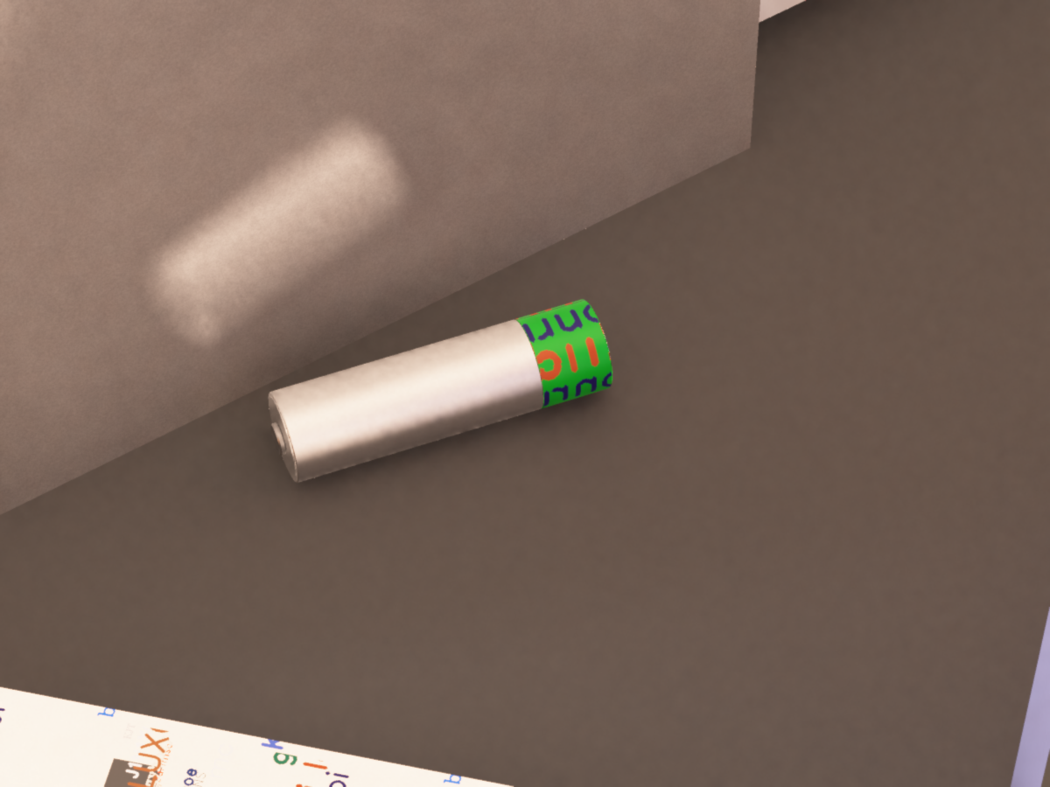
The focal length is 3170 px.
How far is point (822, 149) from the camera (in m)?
0.667
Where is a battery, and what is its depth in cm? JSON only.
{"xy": [439, 390], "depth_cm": 60.8}
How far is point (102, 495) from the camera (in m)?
0.614
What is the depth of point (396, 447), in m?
0.610
